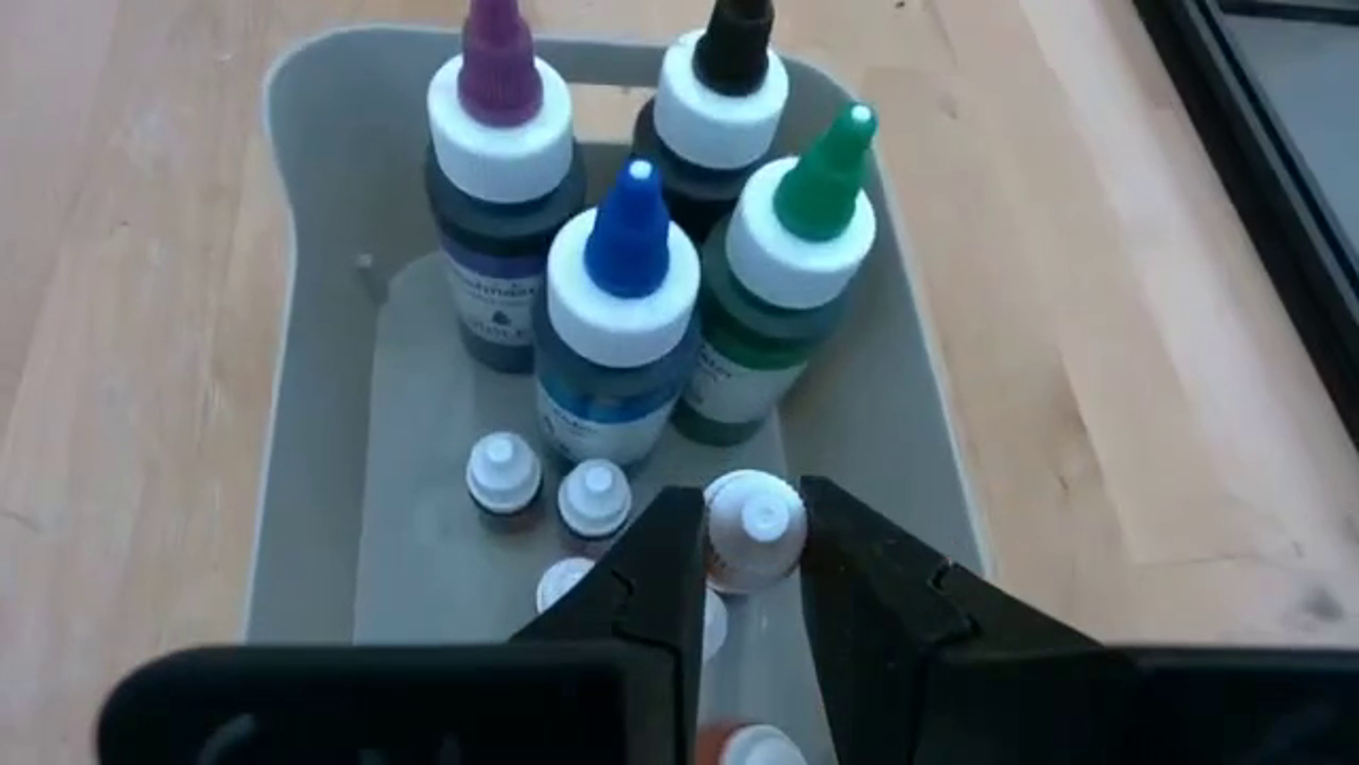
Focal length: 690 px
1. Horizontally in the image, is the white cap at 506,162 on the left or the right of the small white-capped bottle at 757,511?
left
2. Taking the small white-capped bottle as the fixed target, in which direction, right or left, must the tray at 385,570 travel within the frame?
right
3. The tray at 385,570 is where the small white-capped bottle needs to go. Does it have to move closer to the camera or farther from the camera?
farther
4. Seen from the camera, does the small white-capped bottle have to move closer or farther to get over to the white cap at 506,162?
farther
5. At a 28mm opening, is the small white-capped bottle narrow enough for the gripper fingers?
yes
